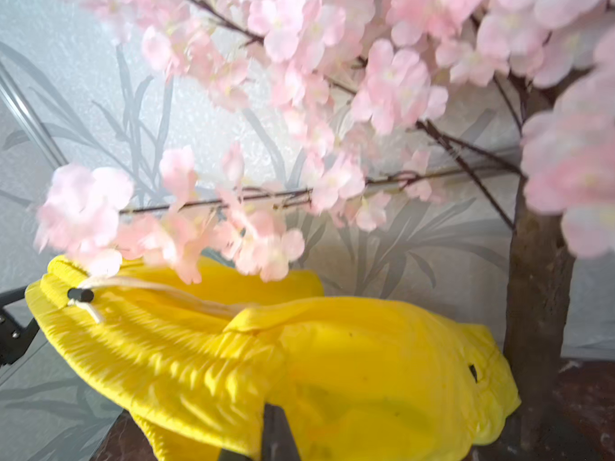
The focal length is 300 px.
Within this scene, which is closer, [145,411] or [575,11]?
[145,411]

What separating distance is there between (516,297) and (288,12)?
0.390 m

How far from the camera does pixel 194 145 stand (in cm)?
63.5

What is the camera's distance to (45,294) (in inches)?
7.87

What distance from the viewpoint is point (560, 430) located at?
54.2 centimetres

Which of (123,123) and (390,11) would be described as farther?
(123,123)

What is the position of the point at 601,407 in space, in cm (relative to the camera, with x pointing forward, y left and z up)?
(56.0, -46.0, -26.6)

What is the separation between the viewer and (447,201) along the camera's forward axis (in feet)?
1.899

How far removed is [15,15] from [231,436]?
911mm

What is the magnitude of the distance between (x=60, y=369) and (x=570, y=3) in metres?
1.032

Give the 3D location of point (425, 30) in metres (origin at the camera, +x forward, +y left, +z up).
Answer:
(0.226, -0.076, 0.125)

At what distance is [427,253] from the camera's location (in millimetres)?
643

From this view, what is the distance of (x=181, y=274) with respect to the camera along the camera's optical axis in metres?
0.204

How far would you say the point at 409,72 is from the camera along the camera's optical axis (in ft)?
0.802

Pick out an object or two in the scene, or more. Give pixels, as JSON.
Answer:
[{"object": "whitish drawstring", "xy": [169, 290]}, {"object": "small dark label", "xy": [474, 373]}]

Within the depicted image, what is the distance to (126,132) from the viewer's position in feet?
2.157

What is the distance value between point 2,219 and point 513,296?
3.302 feet

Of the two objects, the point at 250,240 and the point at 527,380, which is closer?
the point at 250,240
